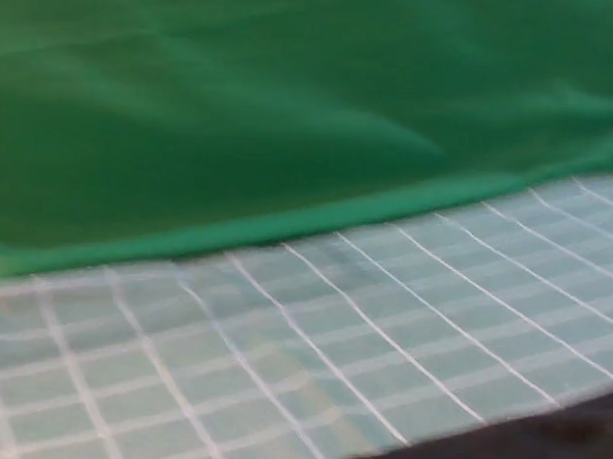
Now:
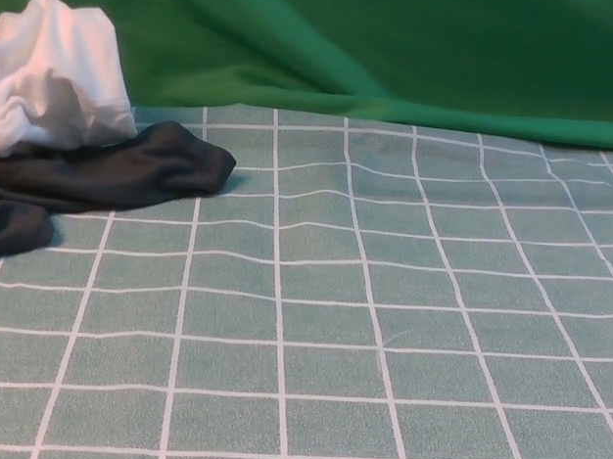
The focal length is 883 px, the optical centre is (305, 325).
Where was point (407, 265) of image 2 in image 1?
[60, 441]
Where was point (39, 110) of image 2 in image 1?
out of view
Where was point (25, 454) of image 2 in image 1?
out of view
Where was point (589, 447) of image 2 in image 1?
out of view
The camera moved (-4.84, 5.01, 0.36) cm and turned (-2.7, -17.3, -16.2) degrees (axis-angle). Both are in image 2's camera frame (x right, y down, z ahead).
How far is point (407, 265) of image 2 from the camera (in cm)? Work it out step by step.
In image 1: (60, 441)
Lens distortion: small
With the camera's turn undone = (60, 441) rotated by (2.7, 17.3, 16.2) degrees = (314, 362)
Parallax in y = 362 − 265 = 97 px
Pixels from centre = 362 − 325 = 37 px
Depth = (focal length × move down − pixels from centre × move ahead) ÷ parallax = (883 × 5.01 − 37 × 0.36) ÷ 97 = (4423.83 − 13.32) ÷ 97 = 4410.51 ÷ 97 = 45.5 cm
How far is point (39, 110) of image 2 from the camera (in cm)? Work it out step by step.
In image 1: out of view, so can't triangulate
Estimated depth ≈ 46.1 cm
